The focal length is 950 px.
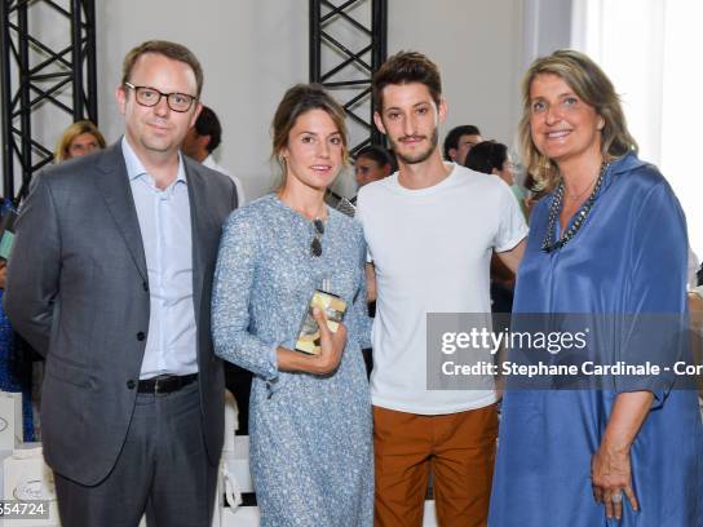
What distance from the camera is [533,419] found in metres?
2.29

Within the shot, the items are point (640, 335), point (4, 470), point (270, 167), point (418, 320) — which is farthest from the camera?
point (270, 167)

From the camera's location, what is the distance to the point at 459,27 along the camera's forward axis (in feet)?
26.2

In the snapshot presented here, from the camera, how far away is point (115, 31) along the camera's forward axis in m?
7.85

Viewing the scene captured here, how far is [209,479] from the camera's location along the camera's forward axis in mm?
2517

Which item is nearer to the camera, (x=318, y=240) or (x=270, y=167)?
(x=318, y=240)

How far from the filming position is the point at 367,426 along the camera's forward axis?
8.19ft

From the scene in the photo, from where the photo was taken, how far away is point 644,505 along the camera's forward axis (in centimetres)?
211

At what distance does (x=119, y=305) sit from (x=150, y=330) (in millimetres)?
114

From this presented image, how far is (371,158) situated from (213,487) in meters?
3.56

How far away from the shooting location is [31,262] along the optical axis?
230 cm

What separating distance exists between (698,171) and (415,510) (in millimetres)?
2914

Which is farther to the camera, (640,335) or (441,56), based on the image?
(441,56)

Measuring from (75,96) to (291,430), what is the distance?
565 centimetres

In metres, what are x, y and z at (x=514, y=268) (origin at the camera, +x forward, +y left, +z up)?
(2.70, -0.47, -0.01)

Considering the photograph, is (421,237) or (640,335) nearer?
(640,335)

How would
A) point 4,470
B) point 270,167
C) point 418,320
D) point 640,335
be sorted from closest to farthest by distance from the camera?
point 640,335 < point 418,320 < point 4,470 < point 270,167

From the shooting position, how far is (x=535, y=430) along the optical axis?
2.28m

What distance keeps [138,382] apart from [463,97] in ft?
20.0

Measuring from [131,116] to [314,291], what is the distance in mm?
632

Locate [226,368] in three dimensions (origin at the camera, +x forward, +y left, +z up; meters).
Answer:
(5.21, 0.68, -0.58)

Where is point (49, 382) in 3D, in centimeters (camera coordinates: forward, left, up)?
(236, 75, -30)

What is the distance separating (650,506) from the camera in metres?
2.11
